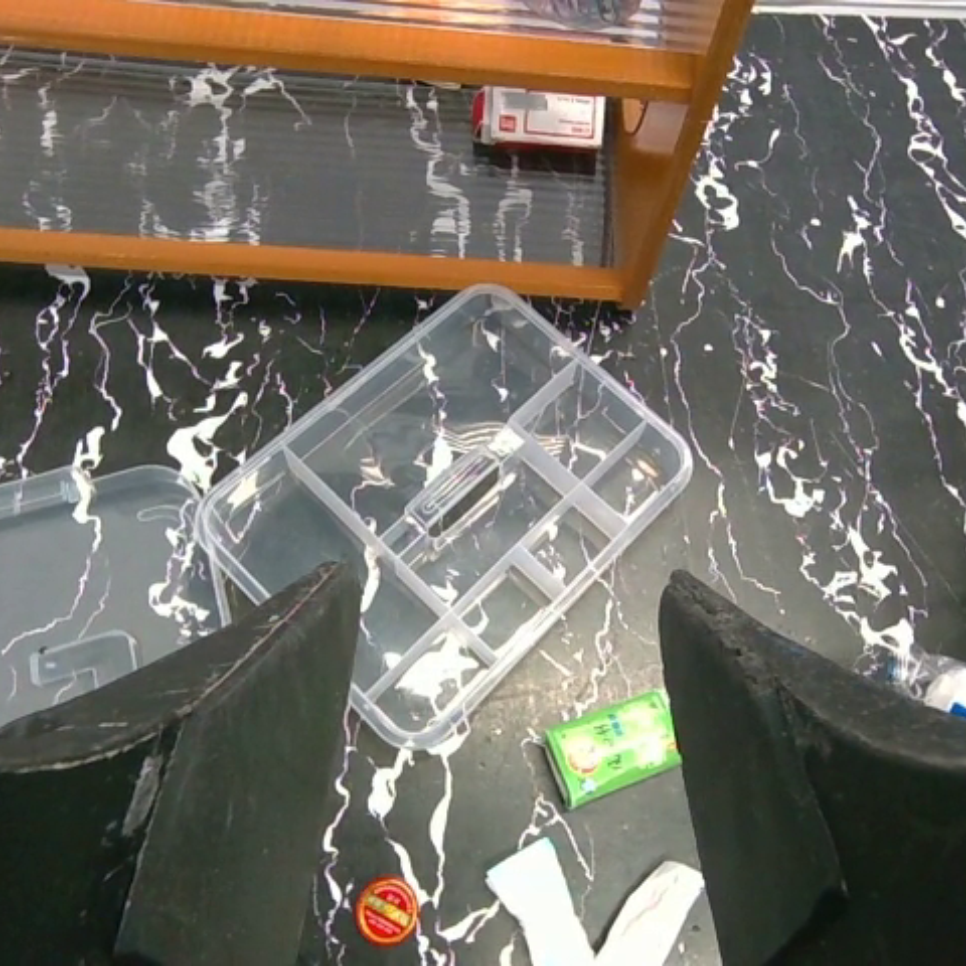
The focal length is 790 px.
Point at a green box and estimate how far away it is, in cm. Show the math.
Pixel: (616, 745)
Edge pixels: (600, 709), (629, 786)
Apparent size = sqrt((629 - 600)^2 + (786 - 709)^2) = 82 px
Physical size ≈ 3.4 cm
Distance from the camera = focal length * physical size / apparent size = 790 * 3.4 / 82 = 32.8 cm
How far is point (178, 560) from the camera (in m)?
0.380
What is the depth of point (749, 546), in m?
0.406
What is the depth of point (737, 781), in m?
0.098
